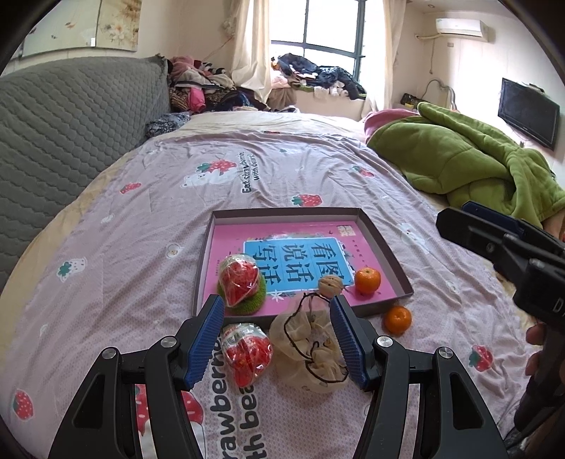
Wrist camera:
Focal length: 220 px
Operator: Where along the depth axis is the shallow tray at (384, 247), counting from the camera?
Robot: About 0.348 m.
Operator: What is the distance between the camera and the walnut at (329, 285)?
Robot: About 0.281 m.
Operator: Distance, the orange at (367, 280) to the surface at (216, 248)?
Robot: About 0.244 m.
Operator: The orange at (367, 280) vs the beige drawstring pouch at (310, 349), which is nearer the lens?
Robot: The beige drawstring pouch.
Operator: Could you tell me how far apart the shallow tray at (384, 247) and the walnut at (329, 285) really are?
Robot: About 0.142 m.
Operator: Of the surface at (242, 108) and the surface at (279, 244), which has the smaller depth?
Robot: The surface at (279, 244).
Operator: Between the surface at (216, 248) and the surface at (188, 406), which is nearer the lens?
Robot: The surface at (188, 406).
